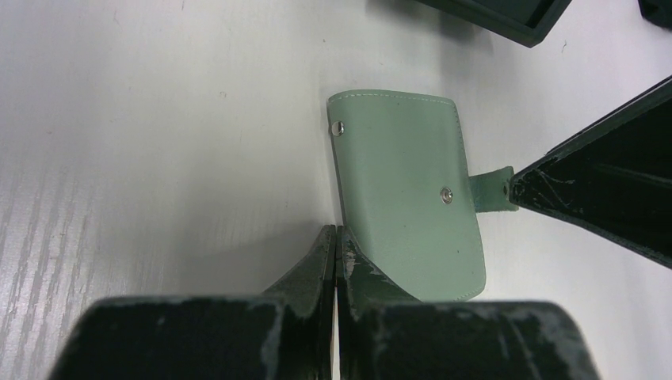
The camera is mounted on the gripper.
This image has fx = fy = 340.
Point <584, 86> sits 300mm from the camera.
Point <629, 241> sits 107mm from the camera.
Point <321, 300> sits 74mm from the camera.
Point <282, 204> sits 145mm from the camera.
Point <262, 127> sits 146mm from the camera.
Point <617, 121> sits 104mm from the camera.
